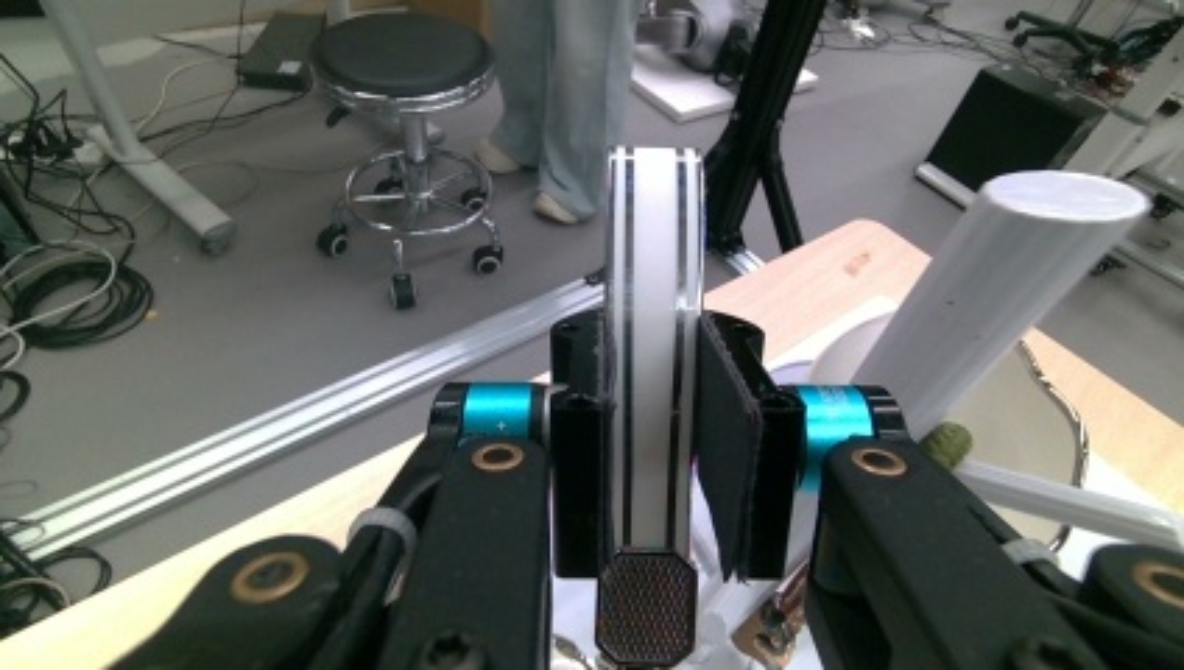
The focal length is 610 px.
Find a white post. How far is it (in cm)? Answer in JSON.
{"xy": [1006, 294], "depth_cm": 9.8}
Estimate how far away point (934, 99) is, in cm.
225.3
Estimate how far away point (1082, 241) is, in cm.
8.8
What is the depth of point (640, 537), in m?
0.089
